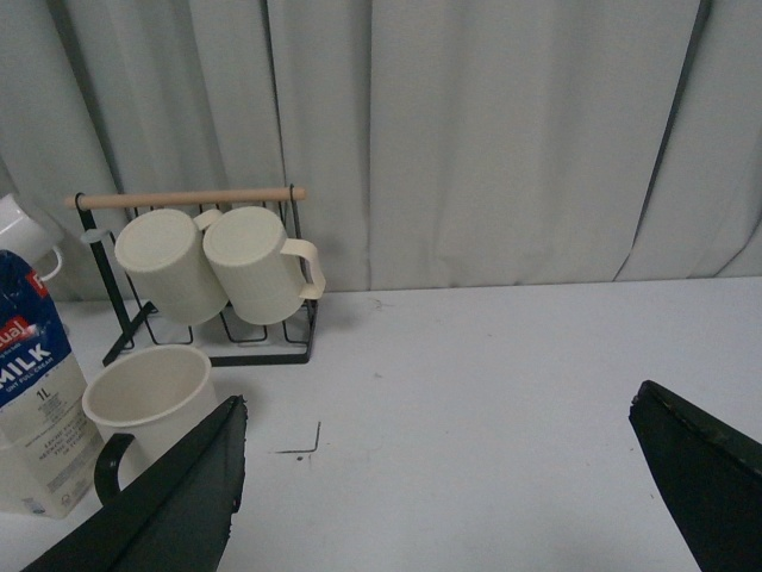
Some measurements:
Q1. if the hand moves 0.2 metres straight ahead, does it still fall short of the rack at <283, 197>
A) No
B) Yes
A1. B)

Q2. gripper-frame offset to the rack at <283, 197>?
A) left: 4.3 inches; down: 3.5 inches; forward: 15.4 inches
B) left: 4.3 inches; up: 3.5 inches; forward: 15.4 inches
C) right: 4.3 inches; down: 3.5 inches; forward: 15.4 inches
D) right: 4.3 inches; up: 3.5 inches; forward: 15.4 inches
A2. A)

